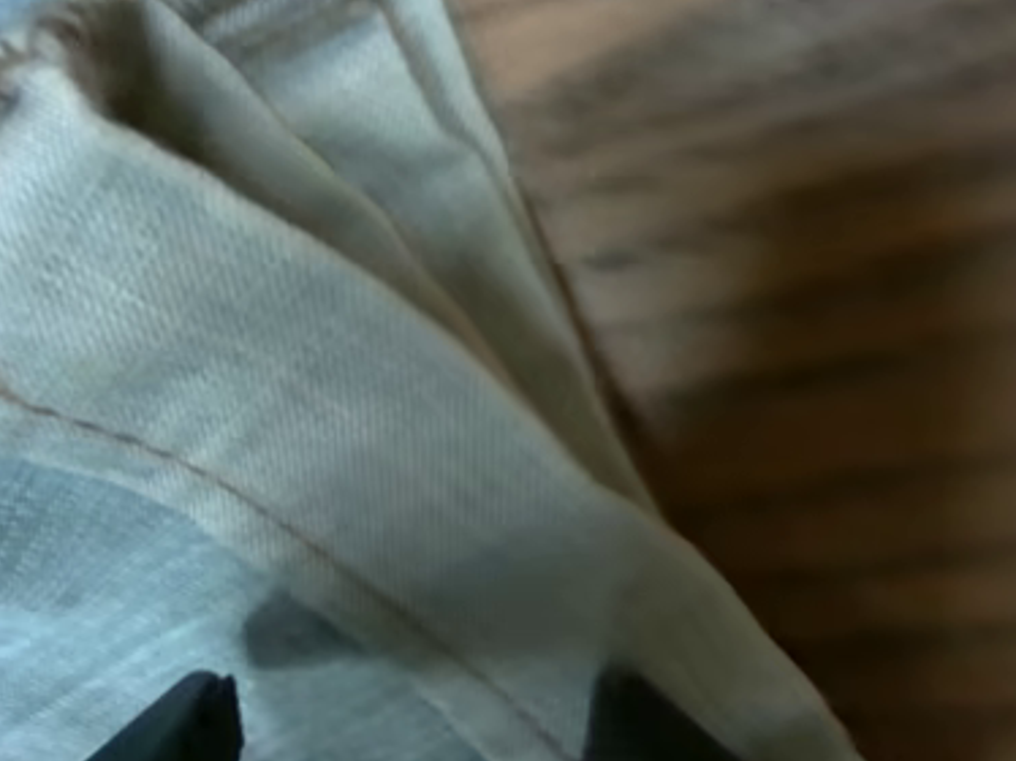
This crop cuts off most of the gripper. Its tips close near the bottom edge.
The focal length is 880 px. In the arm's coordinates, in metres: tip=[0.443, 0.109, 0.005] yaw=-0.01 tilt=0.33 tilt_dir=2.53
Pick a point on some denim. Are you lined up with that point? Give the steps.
Denim: at (74, 390)
Spot straight below the gripper: (424, 697)
Error right in the picture ≈ -0.039 m
Error up in the picture ≈ 0.035 m
Picture right, in the arm's axes = (cos(yaw), sin(yaw)) = (cos(-0.01), sin(-0.01)) = (1.000, -0.010)
Picture up, in the arm's axes = (-sin(yaw), cos(yaw)) = (0.010, 1.000)
Move = error right × picture right + error up × picture up = -0.039 × (1.000, -0.010) + 0.035 × (0.010, 1.000) = (-0.039, 0.035) m
Goal = tip + move = (0.443, 0.109) + (-0.039, 0.035) = (0.404, 0.144) m
Distance to move = √((-0.039)² + 0.035²) = 0.052 m
Lined up (within 0.02 m)? 0.052 ≥ 0.02, so no
